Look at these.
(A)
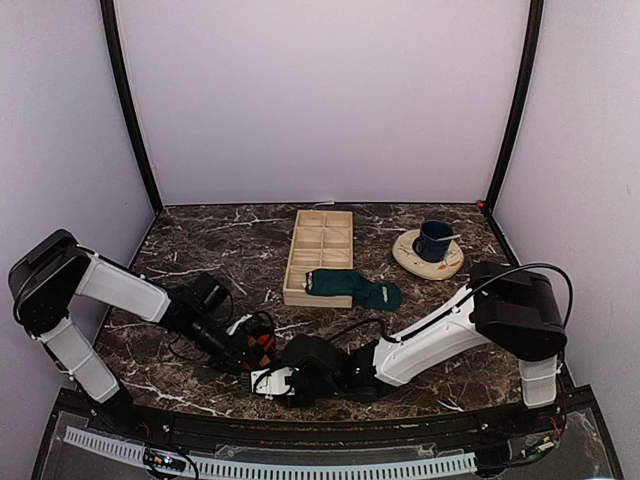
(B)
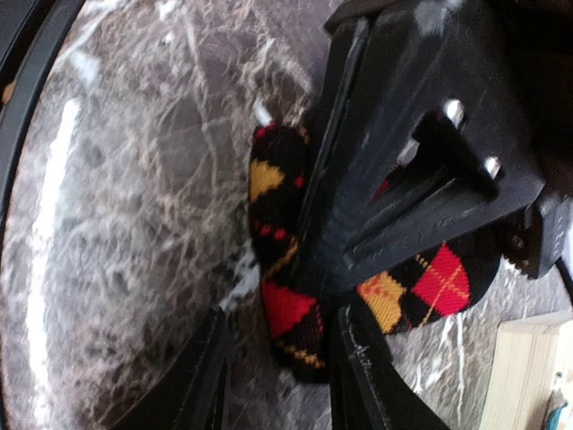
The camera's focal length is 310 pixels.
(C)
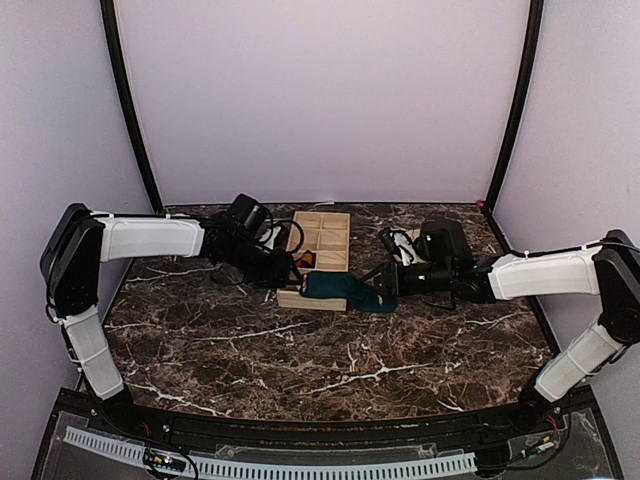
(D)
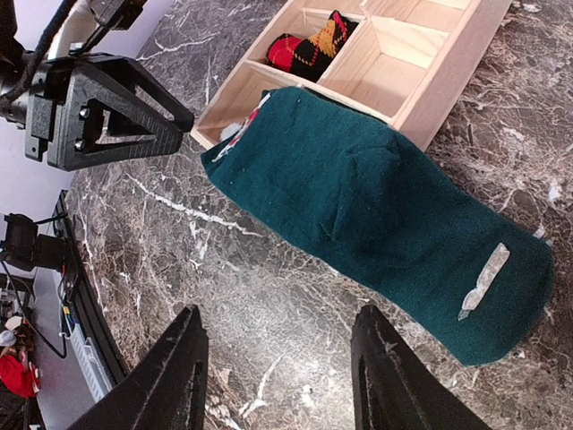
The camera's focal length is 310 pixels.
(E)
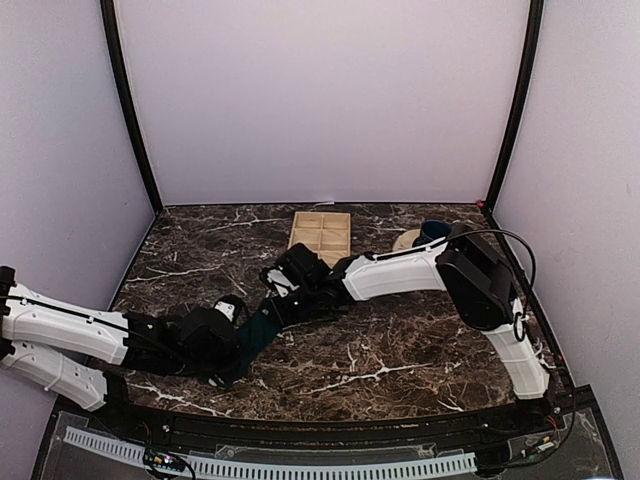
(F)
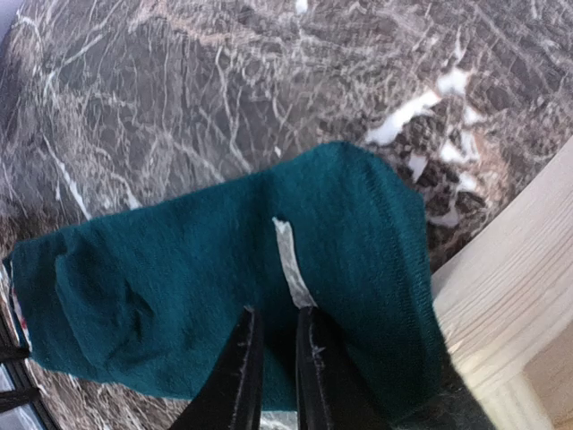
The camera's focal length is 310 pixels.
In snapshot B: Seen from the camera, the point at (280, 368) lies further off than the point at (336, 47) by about twenty-four millimetres.
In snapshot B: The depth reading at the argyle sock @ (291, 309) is ninety-one millimetres.
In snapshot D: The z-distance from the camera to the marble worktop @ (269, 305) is two hundred thirty-one millimetres.
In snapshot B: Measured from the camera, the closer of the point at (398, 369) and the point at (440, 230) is the point at (440, 230).
